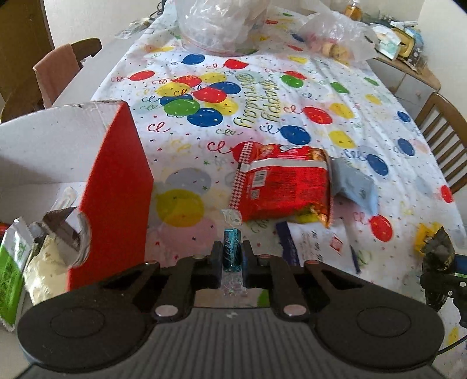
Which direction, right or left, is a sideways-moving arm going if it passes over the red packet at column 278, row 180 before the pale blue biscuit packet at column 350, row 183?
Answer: Right.
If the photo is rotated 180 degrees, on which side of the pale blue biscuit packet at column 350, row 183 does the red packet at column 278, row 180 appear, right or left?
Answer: Right.
